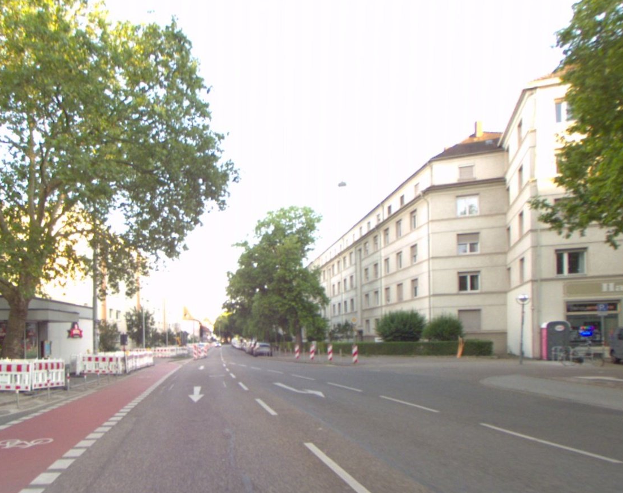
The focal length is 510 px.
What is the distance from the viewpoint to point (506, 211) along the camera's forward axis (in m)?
45.0

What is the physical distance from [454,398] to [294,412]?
5349 millimetres

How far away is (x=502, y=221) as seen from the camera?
148 feet

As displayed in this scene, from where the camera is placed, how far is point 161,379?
900 inches

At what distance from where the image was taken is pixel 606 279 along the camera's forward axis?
34.6 metres

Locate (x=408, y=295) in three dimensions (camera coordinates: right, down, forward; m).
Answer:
(8.19, 4.66, 50.40)

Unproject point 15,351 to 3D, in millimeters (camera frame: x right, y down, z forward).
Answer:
(-13641, 4602, 21066)

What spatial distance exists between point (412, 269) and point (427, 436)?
41166mm

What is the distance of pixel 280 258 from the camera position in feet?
184

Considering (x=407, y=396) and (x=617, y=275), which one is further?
(x=617, y=275)

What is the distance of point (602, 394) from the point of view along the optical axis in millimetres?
16284

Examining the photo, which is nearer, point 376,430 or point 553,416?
point 376,430

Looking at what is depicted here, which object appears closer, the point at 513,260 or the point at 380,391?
the point at 380,391

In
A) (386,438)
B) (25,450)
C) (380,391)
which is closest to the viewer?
(25,450)

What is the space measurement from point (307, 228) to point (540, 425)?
163ft

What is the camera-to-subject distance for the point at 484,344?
3548 cm

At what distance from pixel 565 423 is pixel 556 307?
25.2 m

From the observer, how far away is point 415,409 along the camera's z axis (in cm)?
1252

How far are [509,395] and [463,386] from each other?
222cm

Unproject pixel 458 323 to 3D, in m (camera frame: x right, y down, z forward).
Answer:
(9.60, 5.51, 38.39)

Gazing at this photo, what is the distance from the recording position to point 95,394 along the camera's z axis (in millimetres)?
16158

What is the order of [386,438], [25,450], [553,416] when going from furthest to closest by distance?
[553,416], [386,438], [25,450]

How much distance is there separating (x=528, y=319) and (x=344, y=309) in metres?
39.2
